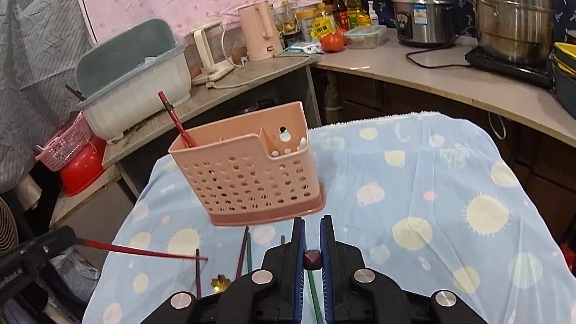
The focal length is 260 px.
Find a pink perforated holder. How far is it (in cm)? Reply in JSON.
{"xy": [248, 169], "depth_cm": 32.8}
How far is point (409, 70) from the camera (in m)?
0.697
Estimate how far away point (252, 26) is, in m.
0.938
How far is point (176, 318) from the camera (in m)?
0.052
